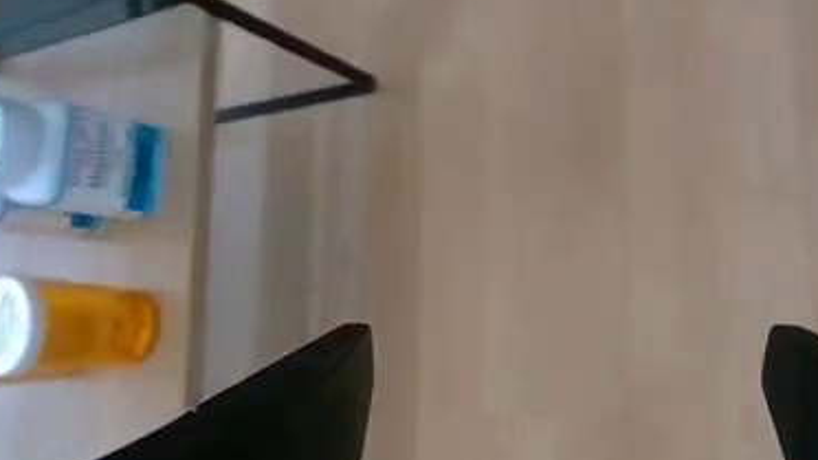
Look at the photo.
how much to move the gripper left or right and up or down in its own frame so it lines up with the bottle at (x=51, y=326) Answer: 0.208 meters to the left, 0.085 meters down
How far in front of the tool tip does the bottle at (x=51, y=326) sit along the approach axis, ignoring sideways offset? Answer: 0.182 meters
